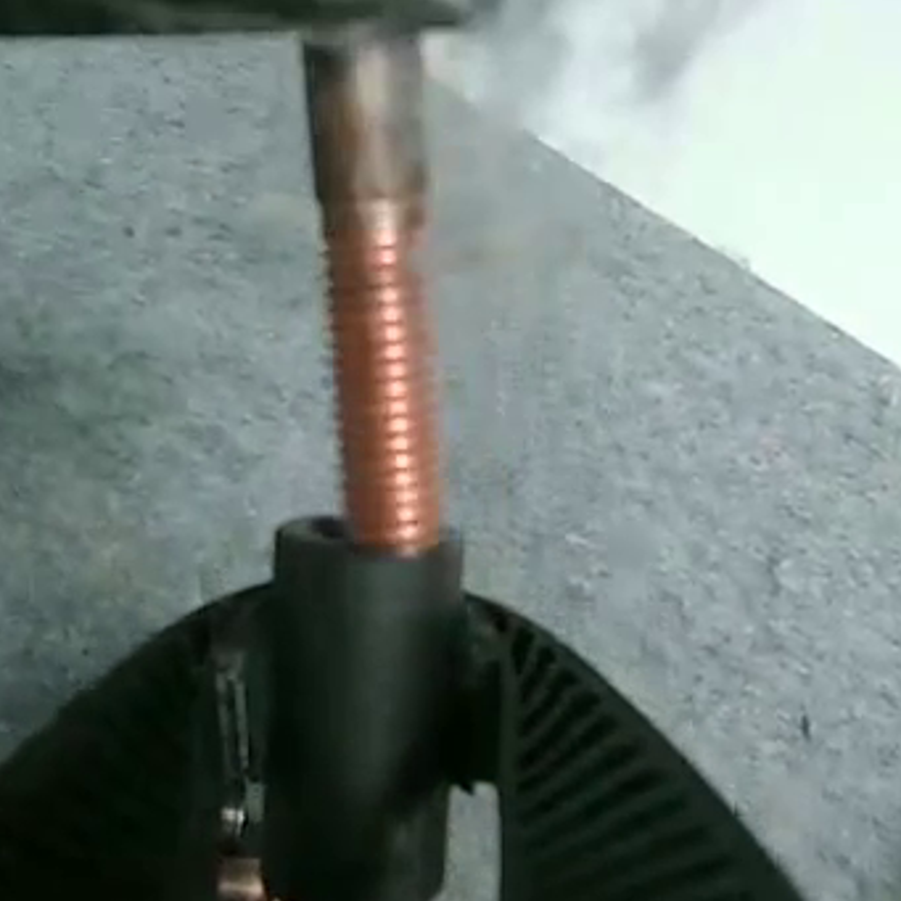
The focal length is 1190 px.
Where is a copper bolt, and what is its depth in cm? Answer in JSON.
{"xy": [363, 83], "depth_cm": 10.1}
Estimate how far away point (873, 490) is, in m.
0.383
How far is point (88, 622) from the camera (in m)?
0.249
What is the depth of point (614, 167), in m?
0.503
